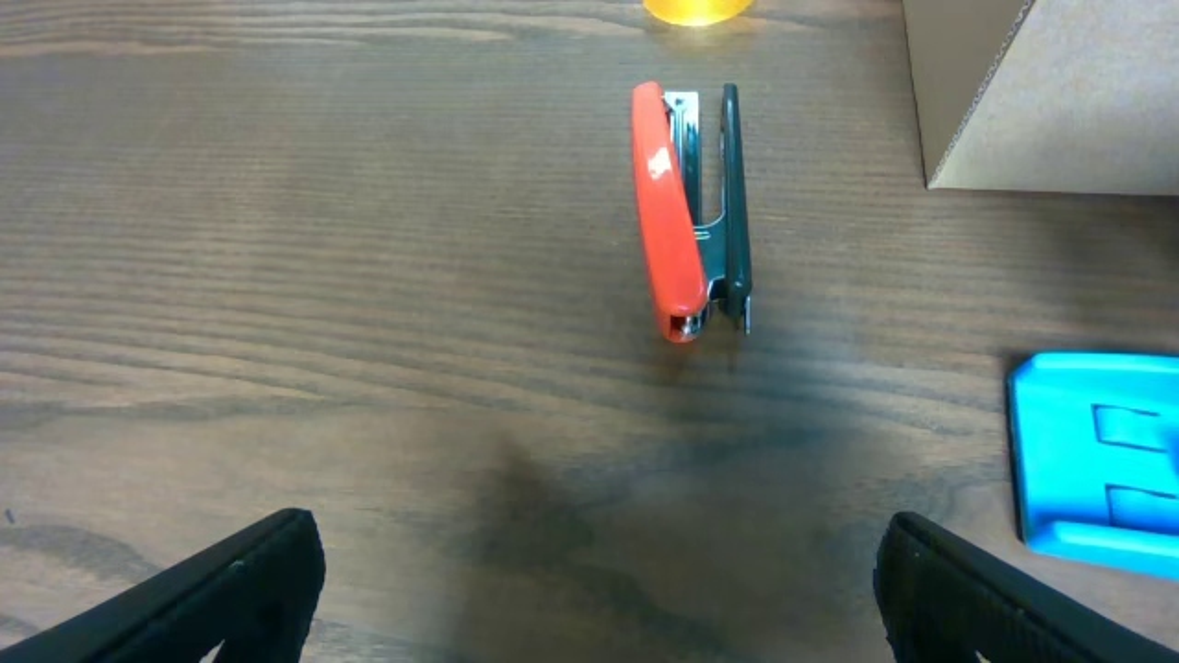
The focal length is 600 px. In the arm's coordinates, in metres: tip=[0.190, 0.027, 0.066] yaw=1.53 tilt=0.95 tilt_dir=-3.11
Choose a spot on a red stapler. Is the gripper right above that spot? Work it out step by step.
Red stapler: at (697, 249)
Spot straight below the gripper: (620, 590)
Offset right in the image ≈ 0.026 m
Offset up in the image ≈ 0.093 m
Image right, in the arm's axes = (cos(yaw), sin(yaw)) = (cos(1.53), sin(1.53)) = (0.041, 0.999)
Image up, in the arm's axes = (-sin(yaw), cos(yaw)) = (-0.999, 0.041)
Move = offset right × image right + offset up × image up = 0.026 × (0.041, 0.999) + 0.093 × (-0.999, 0.041) = (-0.092, 0.030) m
New position = tip + move = (0.190, 0.027) + (-0.092, 0.030) = (0.098, 0.057) m
Length of the move = √((-0.092)² + 0.030²) = 0.097 m
Lined up (within 0.02 m)? 0.097 ≥ 0.02, so no
